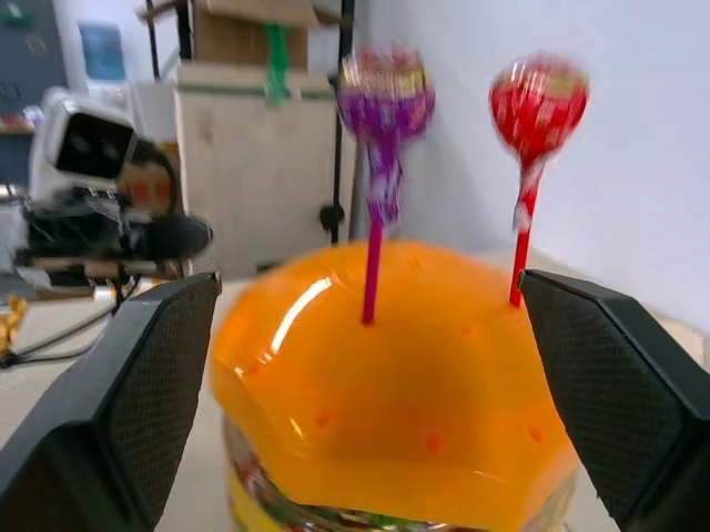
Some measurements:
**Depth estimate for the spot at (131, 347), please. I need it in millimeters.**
66 mm

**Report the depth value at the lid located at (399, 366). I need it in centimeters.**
13.0 cm

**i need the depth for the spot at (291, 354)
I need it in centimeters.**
13.8 cm

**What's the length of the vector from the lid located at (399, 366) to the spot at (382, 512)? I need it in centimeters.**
4.1 cm

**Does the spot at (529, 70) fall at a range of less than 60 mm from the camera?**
No

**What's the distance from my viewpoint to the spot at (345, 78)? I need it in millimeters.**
121 mm

